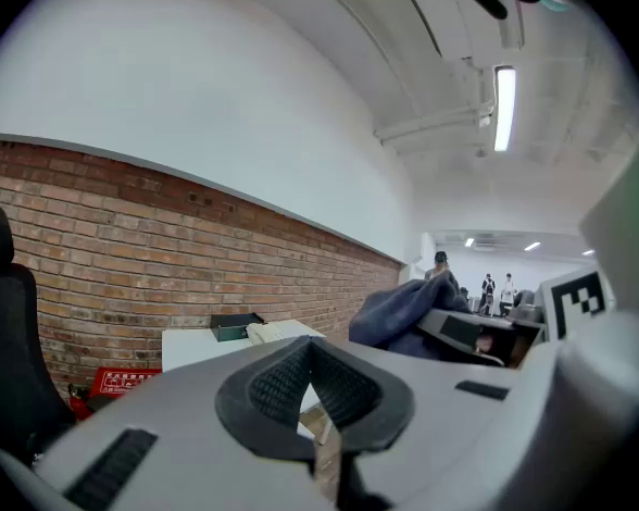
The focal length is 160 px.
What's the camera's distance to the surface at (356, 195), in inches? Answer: Approx. 54.7 inches
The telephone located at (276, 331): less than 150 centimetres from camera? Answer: Yes
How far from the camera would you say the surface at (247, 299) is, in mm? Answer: Approx. 852 millimetres
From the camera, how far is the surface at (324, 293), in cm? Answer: Approx. 134.0 centimetres
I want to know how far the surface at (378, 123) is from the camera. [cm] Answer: Approx. 178.9 centimetres
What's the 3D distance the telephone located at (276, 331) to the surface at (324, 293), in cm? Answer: Approx. 65.1 centimetres
